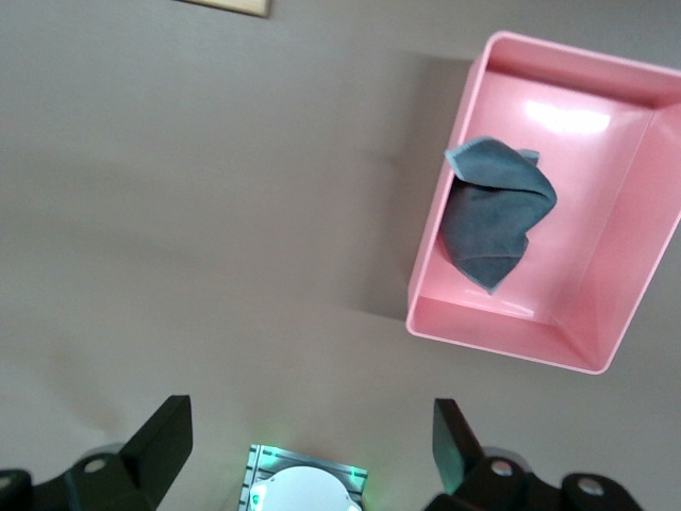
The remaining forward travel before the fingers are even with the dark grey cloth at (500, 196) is 292 mm.
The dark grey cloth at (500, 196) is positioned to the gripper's right.
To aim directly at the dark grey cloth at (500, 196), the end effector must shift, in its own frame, up.
